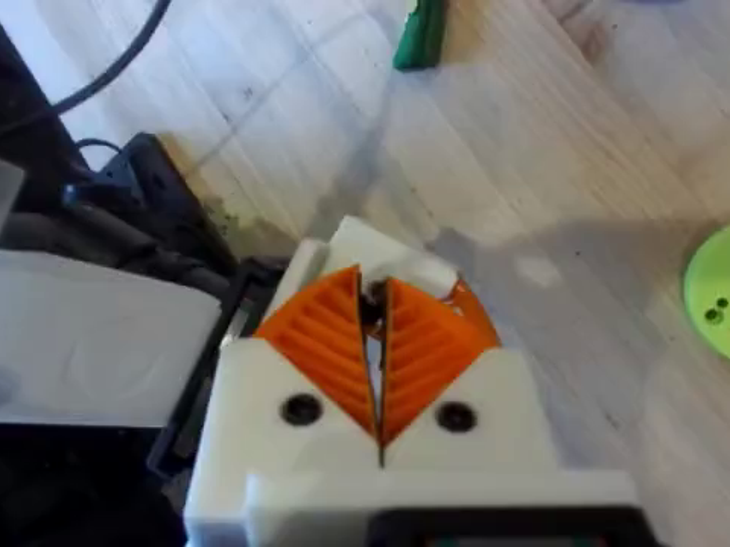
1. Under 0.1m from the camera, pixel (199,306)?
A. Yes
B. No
B
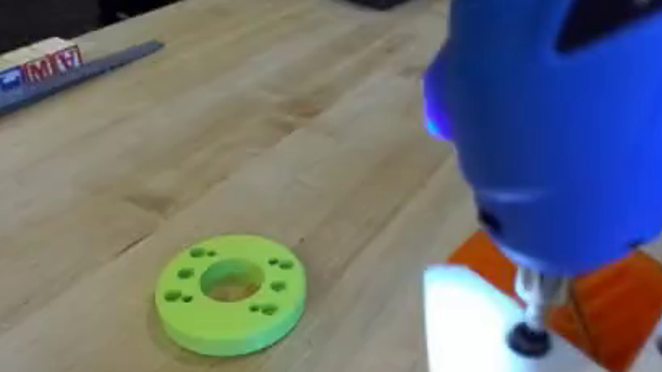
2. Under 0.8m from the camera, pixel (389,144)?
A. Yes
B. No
A
